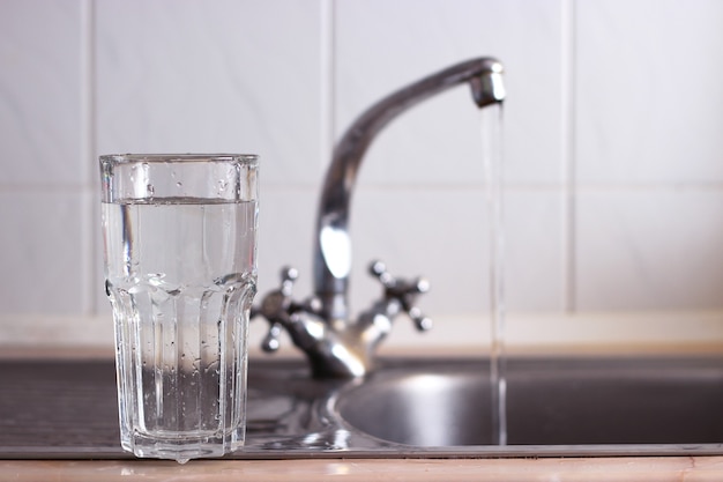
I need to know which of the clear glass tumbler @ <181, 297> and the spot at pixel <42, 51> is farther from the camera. the spot at pixel <42, 51>
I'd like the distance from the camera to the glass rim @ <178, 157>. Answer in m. about 0.837 m
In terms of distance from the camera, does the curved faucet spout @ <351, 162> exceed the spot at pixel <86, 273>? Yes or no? no
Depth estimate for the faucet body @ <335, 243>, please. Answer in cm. about 108.2 cm
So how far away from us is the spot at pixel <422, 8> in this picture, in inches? about 49.2 in
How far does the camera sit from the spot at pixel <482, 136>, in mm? about 1250 mm
